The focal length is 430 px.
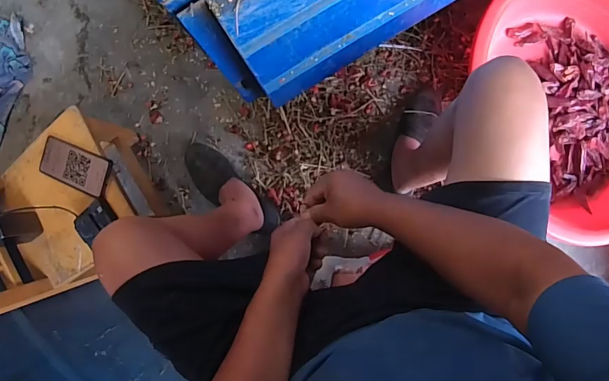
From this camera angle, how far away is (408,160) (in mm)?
830

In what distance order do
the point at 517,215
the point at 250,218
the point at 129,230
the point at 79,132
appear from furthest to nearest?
the point at 250,218 → the point at 79,132 → the point at 129,230 → the point at 517,215

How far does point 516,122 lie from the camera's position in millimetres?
492

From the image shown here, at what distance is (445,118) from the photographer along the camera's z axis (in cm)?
63.7

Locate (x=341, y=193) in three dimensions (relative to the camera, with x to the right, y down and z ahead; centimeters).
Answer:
(4.7, 0.5, 55.1)

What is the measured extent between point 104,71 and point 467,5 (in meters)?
0.99

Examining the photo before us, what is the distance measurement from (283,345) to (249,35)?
1.256 feet

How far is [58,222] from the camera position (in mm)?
738

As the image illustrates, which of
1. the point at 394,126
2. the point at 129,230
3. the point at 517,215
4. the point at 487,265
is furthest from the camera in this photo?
the point at 394,126

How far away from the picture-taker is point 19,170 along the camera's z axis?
74.1cm

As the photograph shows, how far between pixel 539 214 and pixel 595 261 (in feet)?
2.43

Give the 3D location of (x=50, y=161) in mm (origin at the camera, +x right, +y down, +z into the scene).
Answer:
(-491, -44, 723)

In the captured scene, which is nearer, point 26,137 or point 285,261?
point 285,261

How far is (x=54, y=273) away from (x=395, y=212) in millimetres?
665

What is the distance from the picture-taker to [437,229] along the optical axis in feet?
1.50

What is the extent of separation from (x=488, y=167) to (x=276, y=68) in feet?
1.08

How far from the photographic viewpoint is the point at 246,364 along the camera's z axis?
18.45 inches

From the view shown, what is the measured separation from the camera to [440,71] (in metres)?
0.99

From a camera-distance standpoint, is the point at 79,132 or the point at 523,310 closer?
the point at 523,310

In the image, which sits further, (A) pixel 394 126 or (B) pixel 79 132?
(A) pixel 394 126

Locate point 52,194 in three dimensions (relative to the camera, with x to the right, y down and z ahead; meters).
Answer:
(-0.492, 0.019, 0.734)

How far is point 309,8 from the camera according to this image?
1.714 ft

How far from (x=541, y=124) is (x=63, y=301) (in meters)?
0.94
